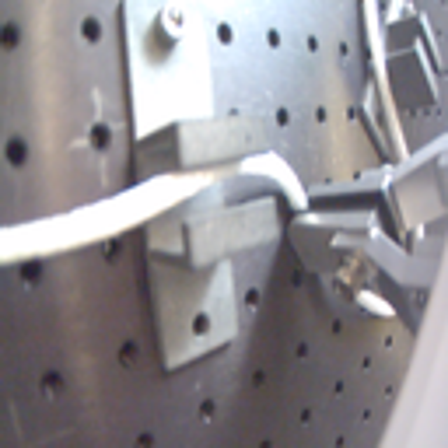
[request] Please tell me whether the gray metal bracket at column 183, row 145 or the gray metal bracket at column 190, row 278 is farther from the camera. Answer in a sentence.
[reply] Between the gray metal bracket at column 190, row 278 and the gray metal bracket at column 183, row 145, the one that lies farther from the camera is the gray metal bracket at column 190, row 278.
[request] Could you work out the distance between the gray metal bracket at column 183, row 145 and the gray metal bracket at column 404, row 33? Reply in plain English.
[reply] Straight-line distance, the gray metal bracket at column 183, row 145 to the gray metal bracket at column 404, row 33: 0.161 m.
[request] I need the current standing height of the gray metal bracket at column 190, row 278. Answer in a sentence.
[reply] The gray metal bracket at column 190, row 278 stands 0.028 m high.
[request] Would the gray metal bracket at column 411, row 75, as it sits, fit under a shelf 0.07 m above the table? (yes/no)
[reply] yes
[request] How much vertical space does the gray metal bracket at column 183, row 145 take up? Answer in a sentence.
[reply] As it sits, the gray metal bracket at column 183, row 145 is 0.028 m tall.
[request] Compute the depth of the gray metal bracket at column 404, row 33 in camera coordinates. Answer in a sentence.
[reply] The picture puts the gray metal bracket at column 404, row 33 at a depth of 0.181 m.
